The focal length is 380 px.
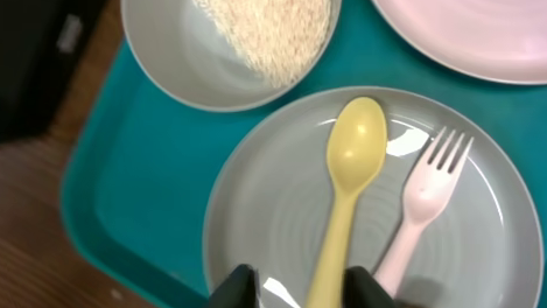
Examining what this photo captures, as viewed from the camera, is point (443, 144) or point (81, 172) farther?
point (81, 172)

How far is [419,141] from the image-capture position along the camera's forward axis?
0.704 ft

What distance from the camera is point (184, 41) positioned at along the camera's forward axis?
24.3 cm

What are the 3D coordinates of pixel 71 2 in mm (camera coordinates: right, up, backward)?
(-129, 97, -248)

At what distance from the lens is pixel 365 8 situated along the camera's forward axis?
0.736 feet

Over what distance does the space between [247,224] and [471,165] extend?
139 mm

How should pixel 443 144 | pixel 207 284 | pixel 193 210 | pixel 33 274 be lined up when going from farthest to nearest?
pixel 33 274
pixel 193 210
pixel 207 284
pixel 443 144

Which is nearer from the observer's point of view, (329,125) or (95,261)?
(329,125)

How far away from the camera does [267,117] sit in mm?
220

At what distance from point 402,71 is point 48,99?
23.7 cm

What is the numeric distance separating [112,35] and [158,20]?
0.056 meters

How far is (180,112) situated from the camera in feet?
0.842

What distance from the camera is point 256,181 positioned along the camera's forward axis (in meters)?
0.239

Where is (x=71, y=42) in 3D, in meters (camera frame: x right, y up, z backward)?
(-0.135, 0.075, -0.261)

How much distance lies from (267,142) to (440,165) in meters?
0.102

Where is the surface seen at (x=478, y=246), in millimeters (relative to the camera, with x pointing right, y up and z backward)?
(118, -53, -211)

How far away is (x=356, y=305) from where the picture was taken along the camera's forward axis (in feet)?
0.239

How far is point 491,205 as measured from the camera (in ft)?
0.679

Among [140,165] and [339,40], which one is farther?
[140,165]

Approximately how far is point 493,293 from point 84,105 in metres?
0.292

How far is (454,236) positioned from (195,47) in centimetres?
19.5

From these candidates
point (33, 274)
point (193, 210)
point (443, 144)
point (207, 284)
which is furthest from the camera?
point (33, 274)

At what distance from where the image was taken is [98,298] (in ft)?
0.919
